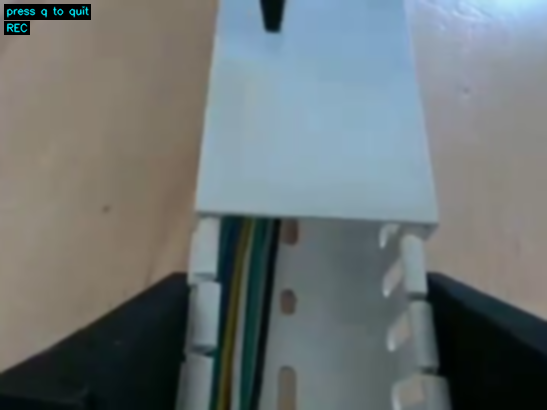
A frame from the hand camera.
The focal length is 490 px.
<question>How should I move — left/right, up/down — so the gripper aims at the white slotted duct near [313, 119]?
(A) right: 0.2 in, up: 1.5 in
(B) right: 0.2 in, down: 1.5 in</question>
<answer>(A)</answer>
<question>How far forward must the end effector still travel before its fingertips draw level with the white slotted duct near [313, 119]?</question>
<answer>0.6 in</answer>
